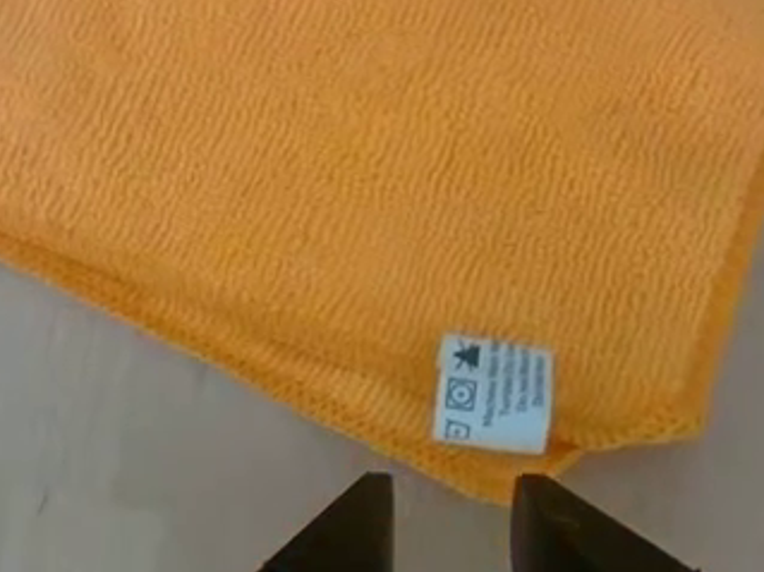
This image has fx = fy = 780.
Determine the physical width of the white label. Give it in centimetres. 2.0 centimeters.
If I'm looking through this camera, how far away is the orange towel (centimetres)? 15.5 centimeters.
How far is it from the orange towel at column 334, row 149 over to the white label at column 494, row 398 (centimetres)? 5.9 centimeters.
